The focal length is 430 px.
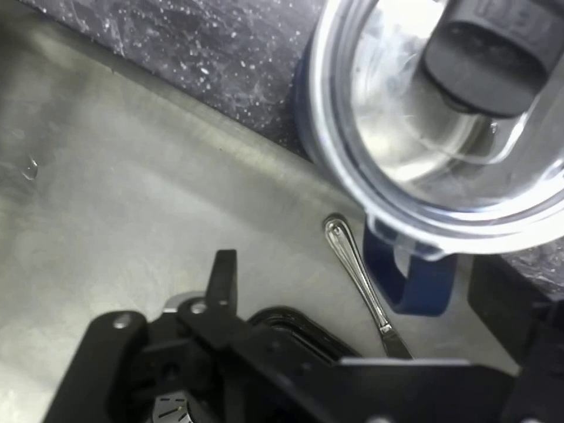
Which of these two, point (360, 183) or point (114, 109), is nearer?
point (360, 183)

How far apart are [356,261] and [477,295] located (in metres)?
0.207

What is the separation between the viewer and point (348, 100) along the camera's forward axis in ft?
0.356

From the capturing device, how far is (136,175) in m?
0.357

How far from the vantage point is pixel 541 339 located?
9.5cm

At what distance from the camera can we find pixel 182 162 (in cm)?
35.4

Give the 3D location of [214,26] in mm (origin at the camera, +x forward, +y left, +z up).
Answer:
(200, 31, 86)

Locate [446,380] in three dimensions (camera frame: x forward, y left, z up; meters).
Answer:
(0.091, -0.034, -0.036)

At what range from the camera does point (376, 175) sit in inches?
4.39

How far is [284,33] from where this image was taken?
19.8cm

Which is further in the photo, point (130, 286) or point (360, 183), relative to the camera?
point (130, 286)

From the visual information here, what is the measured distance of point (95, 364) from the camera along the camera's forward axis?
9.1cm

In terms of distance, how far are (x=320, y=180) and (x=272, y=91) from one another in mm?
156

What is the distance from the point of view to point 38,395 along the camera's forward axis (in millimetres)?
400

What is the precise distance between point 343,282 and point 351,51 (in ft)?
0.942

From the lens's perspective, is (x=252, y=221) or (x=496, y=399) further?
(x=252, y=221)

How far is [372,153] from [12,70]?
334 mm

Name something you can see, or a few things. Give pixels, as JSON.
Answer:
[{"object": "knife", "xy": [356, 267]}]
